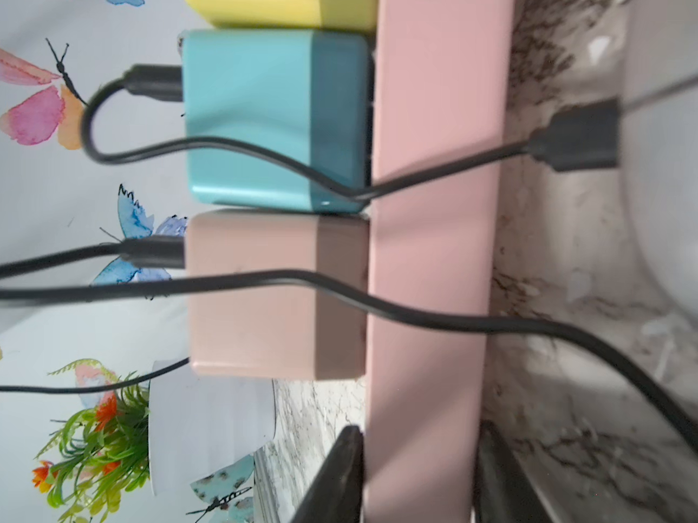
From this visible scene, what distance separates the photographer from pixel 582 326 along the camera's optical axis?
0.074 m

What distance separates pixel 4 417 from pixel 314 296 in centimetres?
60.0

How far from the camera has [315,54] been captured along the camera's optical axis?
78 mm

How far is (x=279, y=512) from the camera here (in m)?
0.433

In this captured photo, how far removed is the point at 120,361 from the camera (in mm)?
544

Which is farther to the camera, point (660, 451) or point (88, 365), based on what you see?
point (88, 365)

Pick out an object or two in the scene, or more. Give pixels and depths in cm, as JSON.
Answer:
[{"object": "pink power strip", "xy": [438, 199], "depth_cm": 7.4}]

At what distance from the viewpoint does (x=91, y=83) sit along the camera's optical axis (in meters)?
0.477

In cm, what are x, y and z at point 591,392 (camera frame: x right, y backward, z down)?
(5.3, -7.3, 2.7)

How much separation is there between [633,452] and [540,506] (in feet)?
0.070

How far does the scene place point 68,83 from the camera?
18.56 inches

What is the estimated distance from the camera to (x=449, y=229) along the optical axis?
2.92 inches

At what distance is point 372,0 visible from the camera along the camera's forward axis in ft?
0.241

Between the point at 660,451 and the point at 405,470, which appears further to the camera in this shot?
the point at 405,470

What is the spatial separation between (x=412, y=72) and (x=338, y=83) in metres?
0.017

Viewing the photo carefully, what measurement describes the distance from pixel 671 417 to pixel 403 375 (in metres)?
0.051

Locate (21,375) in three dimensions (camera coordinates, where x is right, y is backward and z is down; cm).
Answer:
(-38.2, -51.5, 12.4)
